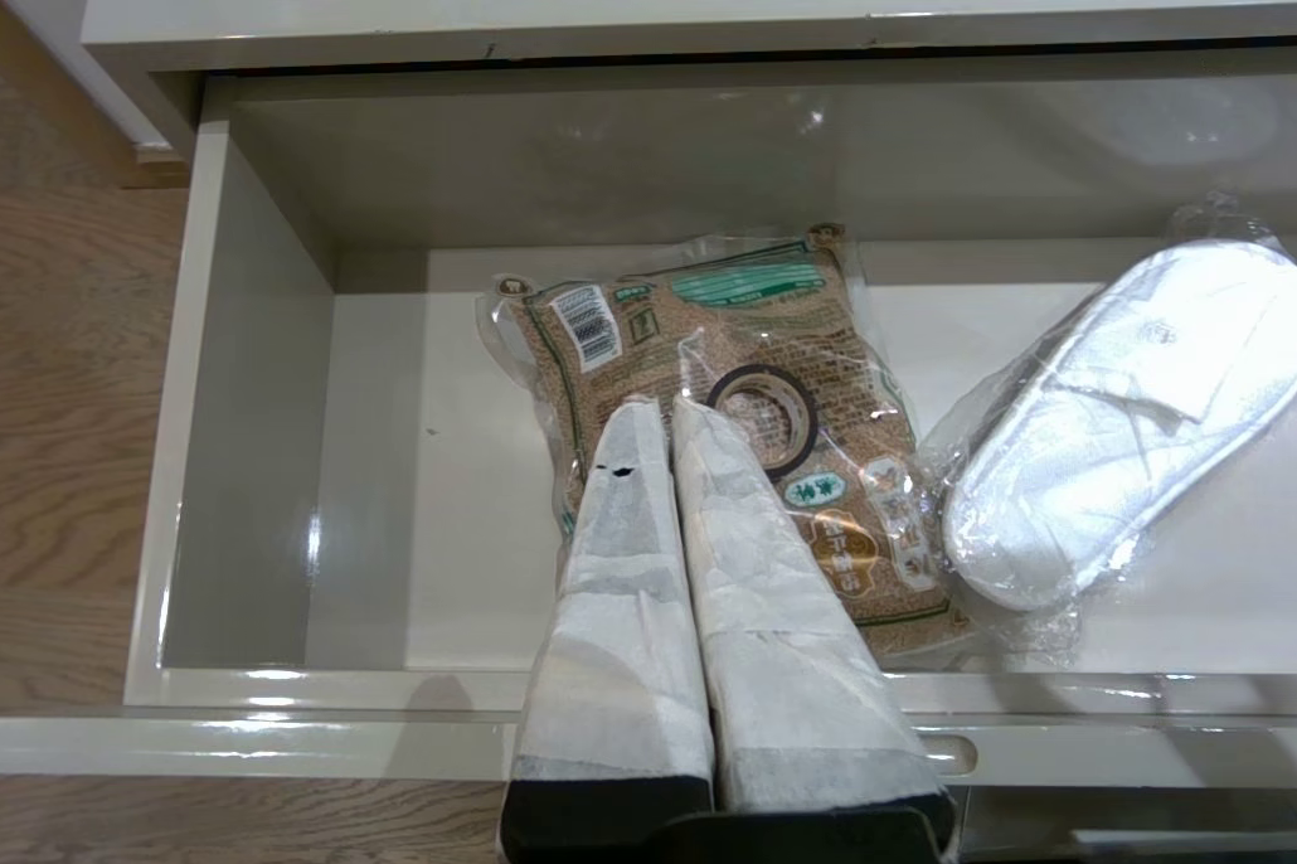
From the camera's viewpoint, should the slipper be moved left or right to close the sideways gap to the black tape roll?
A: right B: left
-> B
Swinging the camera left or right: which one points it more at the slipper?
A: left B: right
-> B
